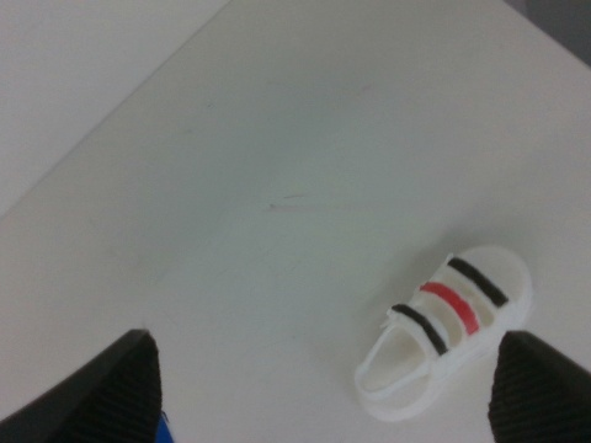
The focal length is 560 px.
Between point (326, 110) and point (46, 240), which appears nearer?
point (326, 110)

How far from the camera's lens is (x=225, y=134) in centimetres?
51.1

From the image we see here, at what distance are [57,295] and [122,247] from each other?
0.085 m

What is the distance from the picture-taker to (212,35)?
0.562 meters

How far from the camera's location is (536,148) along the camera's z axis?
372 millimetres

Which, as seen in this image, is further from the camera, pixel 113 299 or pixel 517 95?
pixel 113 299

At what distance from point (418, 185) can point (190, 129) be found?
239 millimetres

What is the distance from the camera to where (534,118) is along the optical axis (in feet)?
1.243

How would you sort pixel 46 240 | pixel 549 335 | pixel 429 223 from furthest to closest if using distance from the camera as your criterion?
pixel 46 240, pixel 429 223, pixel 549 335

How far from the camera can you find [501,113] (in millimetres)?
391

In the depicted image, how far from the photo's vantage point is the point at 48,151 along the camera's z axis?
22.34 inches

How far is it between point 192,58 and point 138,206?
160mm

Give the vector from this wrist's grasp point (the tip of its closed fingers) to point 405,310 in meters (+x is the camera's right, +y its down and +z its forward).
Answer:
(0.064, 0.026, 0.237)

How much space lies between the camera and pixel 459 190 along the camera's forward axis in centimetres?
38.7

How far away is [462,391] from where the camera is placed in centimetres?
34.7

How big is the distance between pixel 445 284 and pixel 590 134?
0.135 m

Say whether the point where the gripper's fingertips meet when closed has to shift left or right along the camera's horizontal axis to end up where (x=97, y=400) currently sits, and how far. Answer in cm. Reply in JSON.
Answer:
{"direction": "left", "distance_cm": 3.8}

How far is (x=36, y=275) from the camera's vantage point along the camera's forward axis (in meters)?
0.563

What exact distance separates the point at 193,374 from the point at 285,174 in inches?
6.98

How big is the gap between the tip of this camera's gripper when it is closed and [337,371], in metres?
0.278

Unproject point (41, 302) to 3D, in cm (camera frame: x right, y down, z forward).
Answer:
(-24.8, 7.9, 54.7)

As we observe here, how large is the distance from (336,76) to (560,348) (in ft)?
0.894

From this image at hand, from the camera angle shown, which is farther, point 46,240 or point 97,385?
point 46,240

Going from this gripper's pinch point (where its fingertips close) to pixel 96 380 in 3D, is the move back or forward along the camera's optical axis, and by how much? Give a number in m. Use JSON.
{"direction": "back", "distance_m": 0.027}

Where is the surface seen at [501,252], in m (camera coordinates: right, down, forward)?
(0.131, 0.020, 0.356)

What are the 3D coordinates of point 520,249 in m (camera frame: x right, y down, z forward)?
(0.143, 0.018, 0.355)

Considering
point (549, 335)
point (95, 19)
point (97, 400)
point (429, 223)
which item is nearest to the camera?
point (97, 400)
